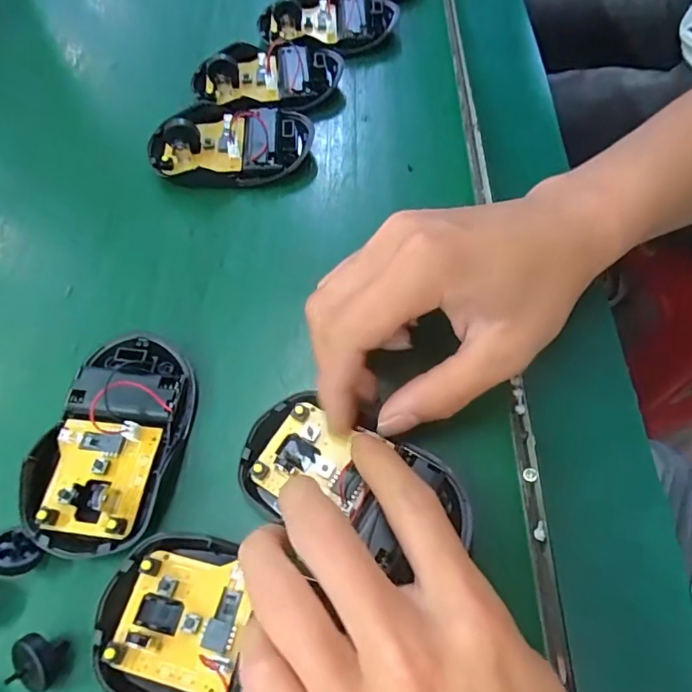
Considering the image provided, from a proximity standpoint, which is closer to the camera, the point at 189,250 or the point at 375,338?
the point at 375,338

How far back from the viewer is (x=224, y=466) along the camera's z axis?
229 mm

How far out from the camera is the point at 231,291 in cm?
27.7

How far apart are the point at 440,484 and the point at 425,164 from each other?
196mm

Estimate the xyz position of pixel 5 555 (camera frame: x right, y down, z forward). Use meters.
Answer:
(-0.132, 0.081, 0.202)

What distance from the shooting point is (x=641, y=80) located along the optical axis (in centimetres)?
52.5

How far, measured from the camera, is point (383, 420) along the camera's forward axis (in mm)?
217

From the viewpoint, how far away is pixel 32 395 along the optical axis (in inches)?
10.09

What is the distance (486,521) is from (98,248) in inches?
9.82

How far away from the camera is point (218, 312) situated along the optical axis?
27.1cm

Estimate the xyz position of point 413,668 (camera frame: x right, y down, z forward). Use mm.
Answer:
(18, 86, 138)

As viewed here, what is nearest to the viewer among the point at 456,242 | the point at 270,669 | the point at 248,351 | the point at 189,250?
the point at 270,669

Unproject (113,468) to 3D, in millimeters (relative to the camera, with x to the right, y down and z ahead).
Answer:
(-99, 52, 223)

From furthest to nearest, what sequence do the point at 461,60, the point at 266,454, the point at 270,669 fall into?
the point at 461,60 > the point at 266,454 > the point at 270,669

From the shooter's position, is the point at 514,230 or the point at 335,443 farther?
the point at 335,443

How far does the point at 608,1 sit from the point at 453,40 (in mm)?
415

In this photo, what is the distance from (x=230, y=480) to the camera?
0.738ft

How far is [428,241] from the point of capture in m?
0.192

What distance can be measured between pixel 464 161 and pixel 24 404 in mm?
277

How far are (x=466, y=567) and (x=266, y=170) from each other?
238 millimetres

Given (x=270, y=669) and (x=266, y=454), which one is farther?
(x=266, y=454)

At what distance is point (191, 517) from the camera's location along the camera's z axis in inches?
8.54

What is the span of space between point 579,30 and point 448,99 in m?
0.465
